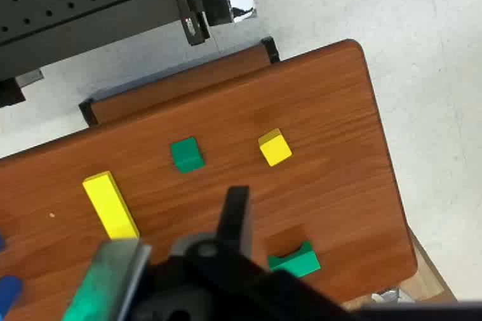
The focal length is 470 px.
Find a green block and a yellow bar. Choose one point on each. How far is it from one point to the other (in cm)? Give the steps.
Green block: pixel (188, 160), depth ≈ 53.1 cm
Yellow bar: pixel (100, 185), depth ≈ 52.7 cm
Gap in the image plane ≈ 10.2 cm
Depth gap = 53.1 - 52.7 = 0.4 cm
Total distance = sqrt(gap in the image plane^2 + depth gap^2) = sqrt(10.2^2 + 0.4^2) = 10.2 cm
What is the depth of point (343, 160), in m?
0.591
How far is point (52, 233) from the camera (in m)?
0.556
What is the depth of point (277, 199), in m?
0.594
